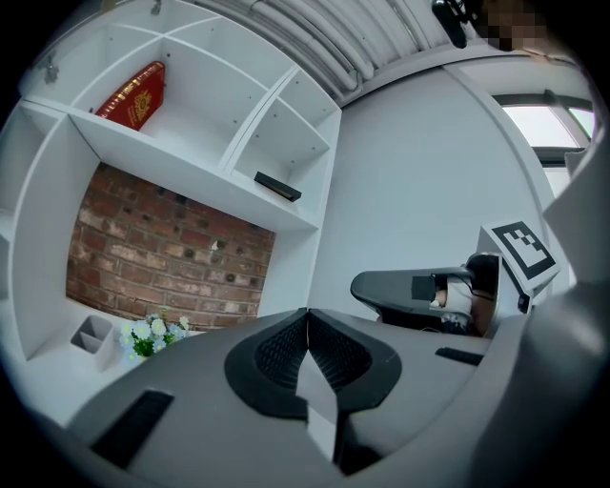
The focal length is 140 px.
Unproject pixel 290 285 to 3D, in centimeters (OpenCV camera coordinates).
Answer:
(-5.4, 13.9, 45.1)

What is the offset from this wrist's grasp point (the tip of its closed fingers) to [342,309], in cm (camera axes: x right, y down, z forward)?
(15.9, 26.2, 52.3)

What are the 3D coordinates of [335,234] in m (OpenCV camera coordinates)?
(0.157, -0.042, 0.800)

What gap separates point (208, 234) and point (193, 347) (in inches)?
21.18

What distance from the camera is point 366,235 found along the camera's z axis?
65.9 centimetres

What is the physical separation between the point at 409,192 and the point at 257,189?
0.632m

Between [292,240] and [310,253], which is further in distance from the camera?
[292,240]

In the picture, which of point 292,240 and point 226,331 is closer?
point 226,331

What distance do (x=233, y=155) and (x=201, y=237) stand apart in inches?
13.83

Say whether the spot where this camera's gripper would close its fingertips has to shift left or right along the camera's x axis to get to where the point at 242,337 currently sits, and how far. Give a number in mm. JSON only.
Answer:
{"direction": "left", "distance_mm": 42}

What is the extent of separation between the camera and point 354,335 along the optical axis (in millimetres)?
68

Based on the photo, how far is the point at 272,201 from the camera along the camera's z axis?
12.88 inches

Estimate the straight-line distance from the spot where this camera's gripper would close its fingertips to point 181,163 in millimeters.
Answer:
337

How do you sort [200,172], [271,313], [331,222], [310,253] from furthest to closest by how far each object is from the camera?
[331,222]
[271,313]
[310,253]
[200,172]

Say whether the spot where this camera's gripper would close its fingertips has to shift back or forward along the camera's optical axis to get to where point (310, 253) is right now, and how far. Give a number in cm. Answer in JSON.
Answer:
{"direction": "forward", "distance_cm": 31.7}

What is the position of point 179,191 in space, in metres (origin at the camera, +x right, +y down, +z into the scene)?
(-0.385, -0.155, 0.340)

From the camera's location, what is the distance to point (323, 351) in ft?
0.282

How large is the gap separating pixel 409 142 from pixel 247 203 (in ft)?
2.852

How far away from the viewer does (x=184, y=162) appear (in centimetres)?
20.3

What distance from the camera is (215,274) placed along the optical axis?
495 millimetres

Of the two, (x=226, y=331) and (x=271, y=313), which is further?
(x=271, y=313)

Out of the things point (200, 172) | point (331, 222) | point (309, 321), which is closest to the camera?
point (309, 321)

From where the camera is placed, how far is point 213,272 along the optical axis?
0.491m

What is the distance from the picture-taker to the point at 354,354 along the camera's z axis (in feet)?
0.206

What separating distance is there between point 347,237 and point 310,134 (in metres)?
0.502

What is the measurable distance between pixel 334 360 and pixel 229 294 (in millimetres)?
577

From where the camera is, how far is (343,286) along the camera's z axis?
2.194 feet
